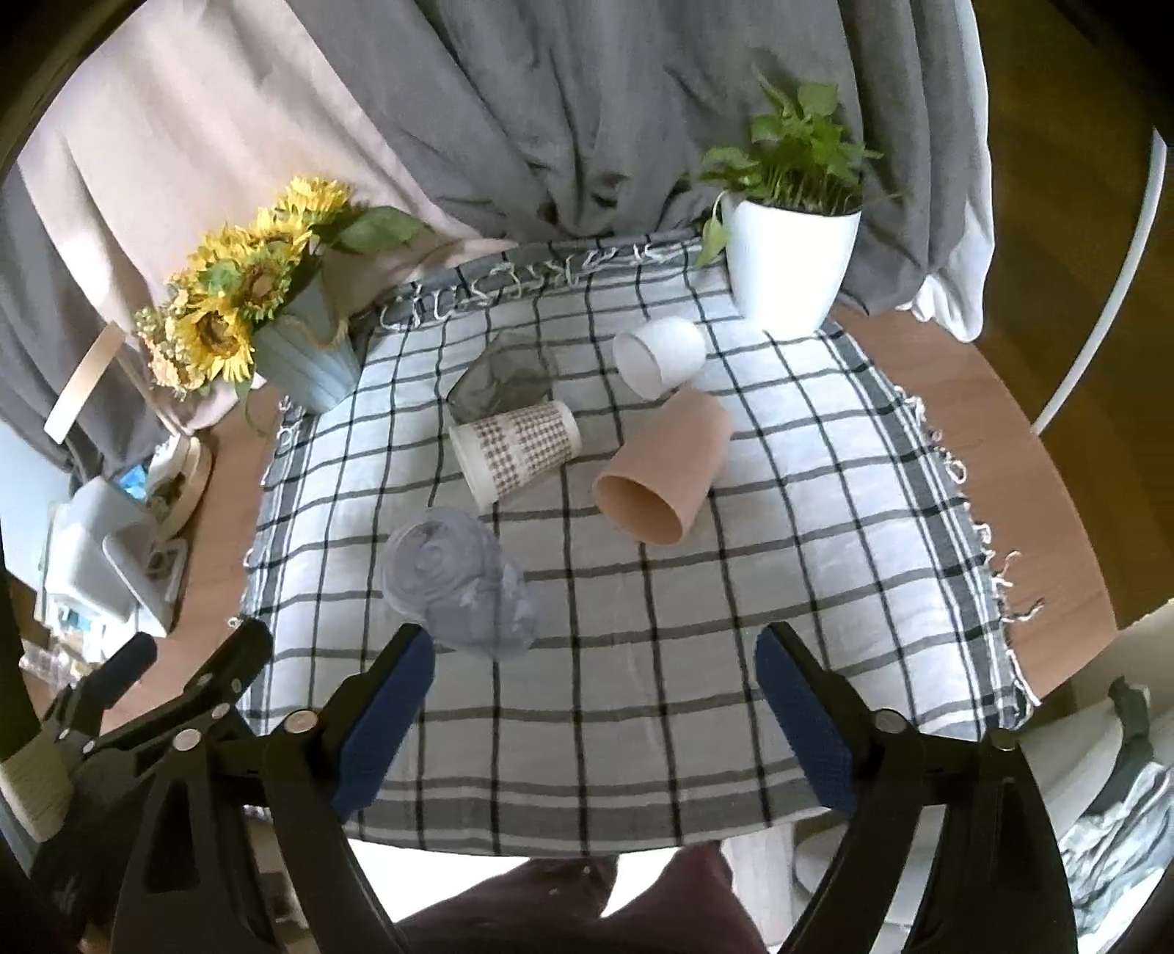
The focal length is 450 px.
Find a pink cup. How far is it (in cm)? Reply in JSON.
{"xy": [658, 478], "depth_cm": 28.3}
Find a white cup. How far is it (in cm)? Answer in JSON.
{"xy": [658, 356], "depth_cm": 35.6}
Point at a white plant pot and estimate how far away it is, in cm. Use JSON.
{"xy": [789, 260], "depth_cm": 34.0}
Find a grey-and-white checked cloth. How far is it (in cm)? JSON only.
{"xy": [633, 730], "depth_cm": 26.9}
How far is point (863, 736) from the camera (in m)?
0.063
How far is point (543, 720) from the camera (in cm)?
28.2
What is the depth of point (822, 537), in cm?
31.3
